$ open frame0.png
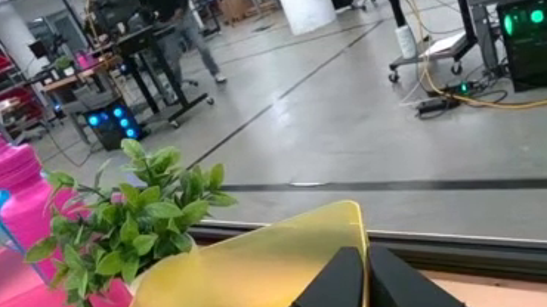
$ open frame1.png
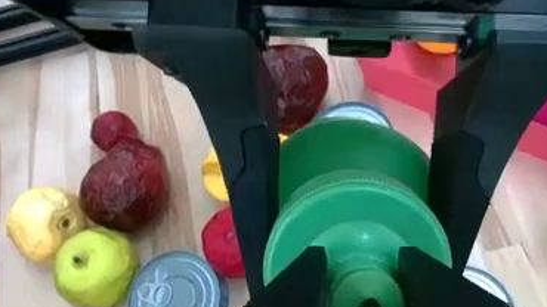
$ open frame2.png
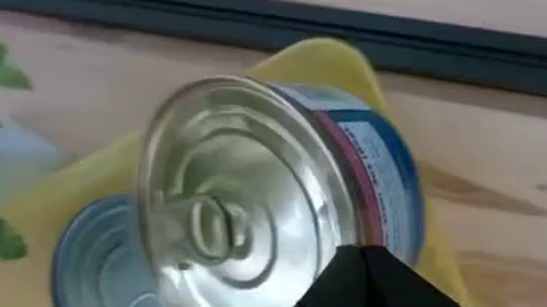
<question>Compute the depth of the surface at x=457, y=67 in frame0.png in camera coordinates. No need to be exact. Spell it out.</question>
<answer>eleven feet</answer>
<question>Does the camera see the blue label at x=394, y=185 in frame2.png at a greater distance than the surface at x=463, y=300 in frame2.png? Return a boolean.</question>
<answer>false</answer>
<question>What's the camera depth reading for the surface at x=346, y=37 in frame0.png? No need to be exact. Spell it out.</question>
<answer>nineteen feet</answer>
